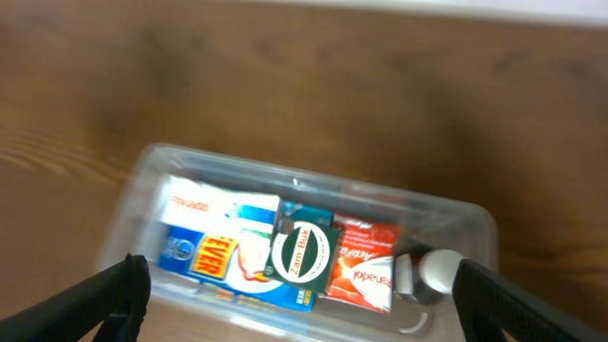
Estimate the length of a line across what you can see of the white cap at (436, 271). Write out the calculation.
Real span ≈ 3.0 cm
Edge pixels: (431, 287), (445, 250)
Apparent span = √((445 - 431)² + (287 - 250)²) = 40 px
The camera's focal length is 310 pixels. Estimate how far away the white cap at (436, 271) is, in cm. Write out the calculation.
Distance from the camera = focal length · real span / apparent span = 310 · 3.0 / 40 = 23.2 cm
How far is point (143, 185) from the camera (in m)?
0.300
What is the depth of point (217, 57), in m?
0.463
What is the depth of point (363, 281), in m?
0.298
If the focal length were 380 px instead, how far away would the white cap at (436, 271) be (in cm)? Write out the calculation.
Distance from the camera = focal length · real span / apparent span = 380 · 3.0 / 40 = 28.5 cm
